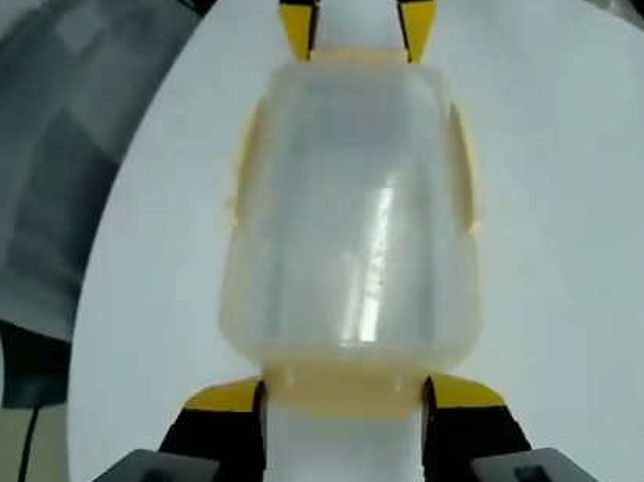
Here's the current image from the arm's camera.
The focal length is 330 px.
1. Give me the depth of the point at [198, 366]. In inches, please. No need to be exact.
about 8 inches
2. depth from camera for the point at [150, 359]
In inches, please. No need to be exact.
about 8 inches
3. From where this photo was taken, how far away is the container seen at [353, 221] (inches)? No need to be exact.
about 7 inches
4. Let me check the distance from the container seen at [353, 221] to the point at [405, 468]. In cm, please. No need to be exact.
about 17 centimetres
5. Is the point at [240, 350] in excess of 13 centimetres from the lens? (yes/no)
yes
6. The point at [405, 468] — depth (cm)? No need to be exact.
about 17 centimetres
